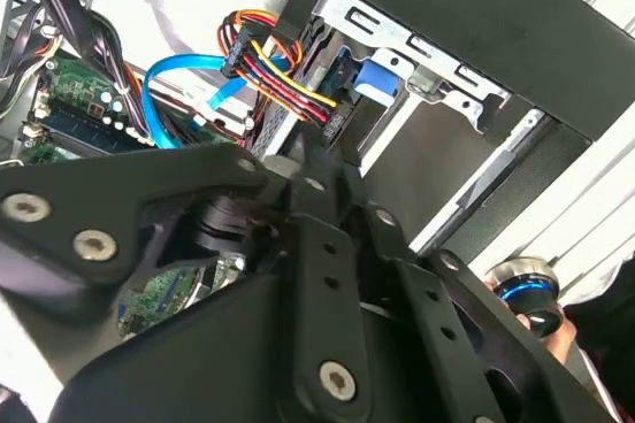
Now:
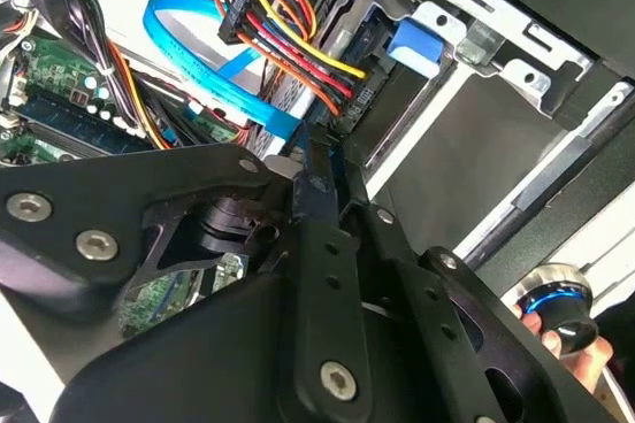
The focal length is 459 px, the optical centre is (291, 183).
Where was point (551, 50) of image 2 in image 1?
[477, 85]
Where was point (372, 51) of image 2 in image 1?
[343, 83]
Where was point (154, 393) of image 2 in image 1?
on the gripper
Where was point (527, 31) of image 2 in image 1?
[458, 71]
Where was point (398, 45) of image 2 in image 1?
[362, 81]
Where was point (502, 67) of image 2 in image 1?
[446, 94]
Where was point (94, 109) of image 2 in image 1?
[109, 120]
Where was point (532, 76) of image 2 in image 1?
[468, 103]
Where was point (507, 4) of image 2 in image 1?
[441, 52]
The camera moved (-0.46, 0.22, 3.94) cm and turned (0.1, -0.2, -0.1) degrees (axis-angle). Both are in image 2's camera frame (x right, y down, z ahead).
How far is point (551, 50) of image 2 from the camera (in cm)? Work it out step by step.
Match in image 1: (477, 85)
Lens distortion: small
Without the rotation = (477, 85) rotated by (-0.1, 0.2, 0.1) degrees = (479, 86)
Shift in x = 479 − 551 = -72 px
Pixels from centre = 479 − 291 = 188 px
Depth = (focal length × move right − pixels from centre × move ahead) ÷ shift = (459 × (-0.46) − 188 × 3.94) ÷ (-72) = (-211.14 − 740.72) ÷ (-72) = -951.86 ÷ (-72) = 13.2 cm
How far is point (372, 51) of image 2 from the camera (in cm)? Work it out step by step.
Match in image 1: (343, 83)
Lens distortion: small
Without the rotation = (343, 83) rotated by (-0.1, 0.2, 0.1) degrees = (345, 84)
Shift in y = 84 − 51 = 33 px
Pixels from centre = 84 − 183 = -99 px
Depth = (focal length × move down − pixels from centre × move ahead) ÷ shift = (459 × 0.22 − (-99) × 3.94) ÷ 33 = (100.98 − (-390.06)) ÷ 33 = 491.04 ÷ 33 = 14.9 cm
